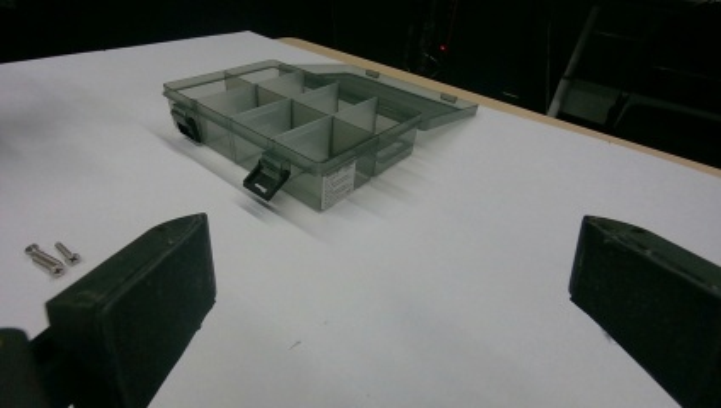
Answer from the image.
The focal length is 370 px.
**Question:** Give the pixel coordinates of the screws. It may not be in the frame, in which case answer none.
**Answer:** [50, 257]

